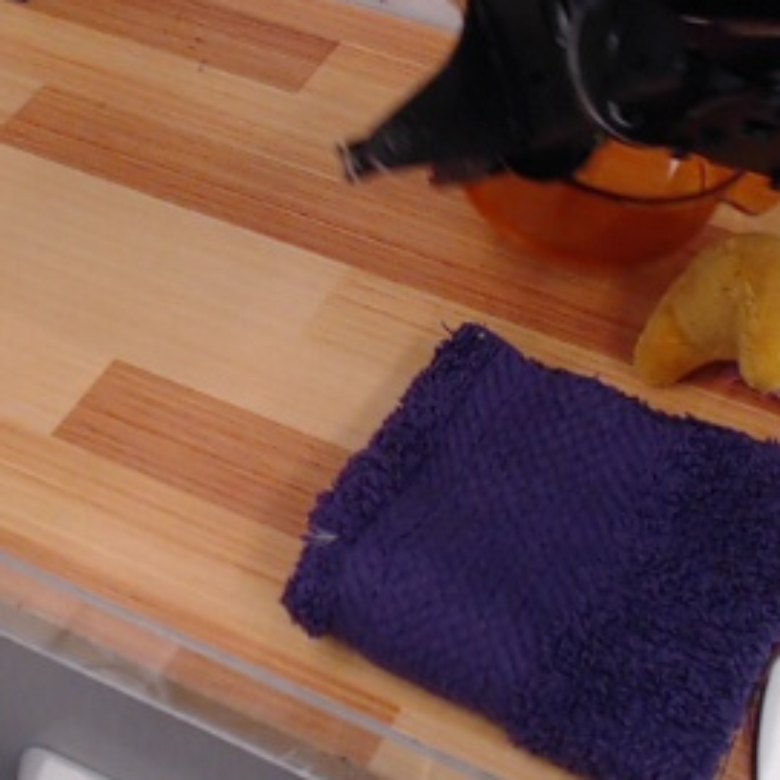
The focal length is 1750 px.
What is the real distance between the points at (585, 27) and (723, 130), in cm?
4.4
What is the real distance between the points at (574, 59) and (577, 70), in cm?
0.3
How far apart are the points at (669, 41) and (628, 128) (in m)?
0.028
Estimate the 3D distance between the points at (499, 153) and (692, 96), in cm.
8.3
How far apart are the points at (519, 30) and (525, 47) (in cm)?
0.4
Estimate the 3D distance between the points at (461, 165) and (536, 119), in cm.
3.4
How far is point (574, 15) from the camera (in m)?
0.377
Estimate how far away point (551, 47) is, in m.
0.392
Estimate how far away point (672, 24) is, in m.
0.350
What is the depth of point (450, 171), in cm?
44.8
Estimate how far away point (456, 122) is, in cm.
41.0
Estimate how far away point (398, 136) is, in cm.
40.5
